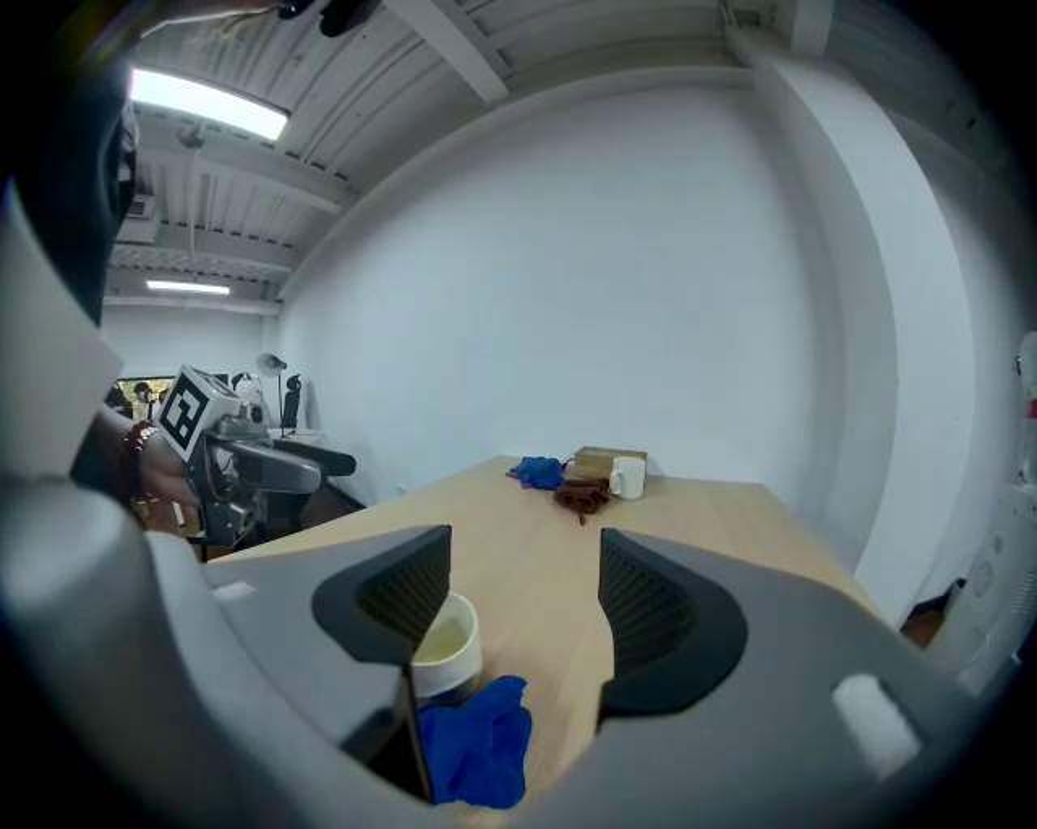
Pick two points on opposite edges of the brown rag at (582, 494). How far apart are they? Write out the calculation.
Actual span ≈ 10.5 cm
Endpoints: (568, 508), (599, 479)
Apparent span = sqrt((599 - 568)^2 + (508 - 479)^2) = 42 px
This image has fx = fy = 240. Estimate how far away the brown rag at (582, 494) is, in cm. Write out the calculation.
Depth = focal length * actual span / apparent span = 240 * 10.5 / 42 = 60.0 cm
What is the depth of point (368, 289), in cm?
152.9
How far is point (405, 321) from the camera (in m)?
1.33
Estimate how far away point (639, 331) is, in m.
0.78
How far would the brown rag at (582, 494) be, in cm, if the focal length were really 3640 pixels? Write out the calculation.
Depth = focal length * actual span / apparent span = 3640 * 10.5 / 42 = 910.0 cm
